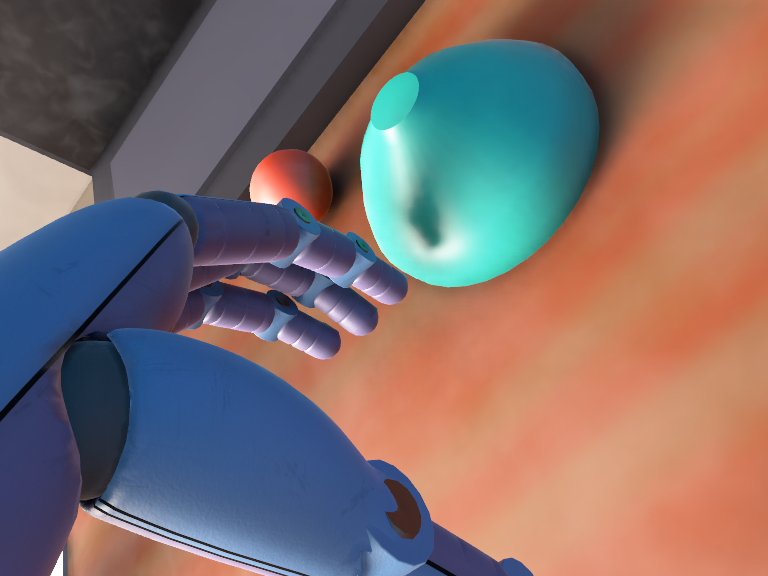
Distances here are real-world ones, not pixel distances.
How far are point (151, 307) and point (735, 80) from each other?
19.4 centimetres

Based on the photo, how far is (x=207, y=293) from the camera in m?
0.193

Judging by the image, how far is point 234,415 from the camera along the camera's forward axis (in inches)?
3.42

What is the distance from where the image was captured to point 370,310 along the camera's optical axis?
0.226 metres

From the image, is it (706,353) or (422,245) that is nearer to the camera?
(706,353)

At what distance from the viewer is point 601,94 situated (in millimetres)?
230

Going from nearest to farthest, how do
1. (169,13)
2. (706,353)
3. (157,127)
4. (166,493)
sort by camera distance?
(166,493)
(706,353)
(157,127)
(169,13)

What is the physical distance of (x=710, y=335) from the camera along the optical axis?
0.176 metres

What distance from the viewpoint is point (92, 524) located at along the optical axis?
39.5 cm

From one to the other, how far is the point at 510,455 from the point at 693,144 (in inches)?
4.74

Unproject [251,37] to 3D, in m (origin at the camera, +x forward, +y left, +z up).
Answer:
(0.420, 0.093, 0.175)

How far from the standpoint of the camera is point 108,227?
105 mm

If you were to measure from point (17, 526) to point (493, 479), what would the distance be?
0.551ft

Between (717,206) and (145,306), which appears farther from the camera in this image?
(717,206)

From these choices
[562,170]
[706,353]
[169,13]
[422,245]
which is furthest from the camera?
[169,13]

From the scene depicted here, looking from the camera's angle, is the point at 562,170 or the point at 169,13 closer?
the point at 562,170

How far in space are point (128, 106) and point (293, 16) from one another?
26.2cm

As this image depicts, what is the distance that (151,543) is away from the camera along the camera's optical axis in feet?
1.116

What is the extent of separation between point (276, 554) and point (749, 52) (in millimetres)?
207

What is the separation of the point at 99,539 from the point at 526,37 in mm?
383

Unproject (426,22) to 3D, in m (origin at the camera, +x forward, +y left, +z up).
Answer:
(0.323, -0.023, 0.143)

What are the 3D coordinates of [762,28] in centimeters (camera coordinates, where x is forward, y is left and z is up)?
(19.5, -12.3, 8.4)

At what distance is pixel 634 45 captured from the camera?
227 mm
